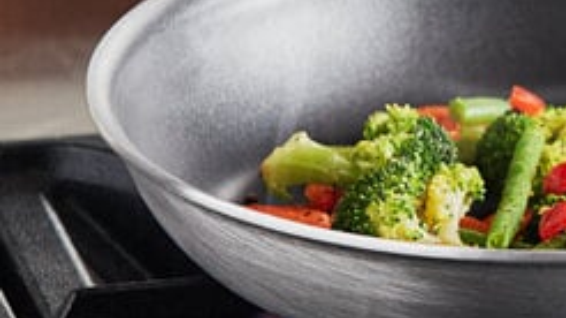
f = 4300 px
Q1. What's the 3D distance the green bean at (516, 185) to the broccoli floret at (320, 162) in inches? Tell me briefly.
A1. About 2.4 inches apart.

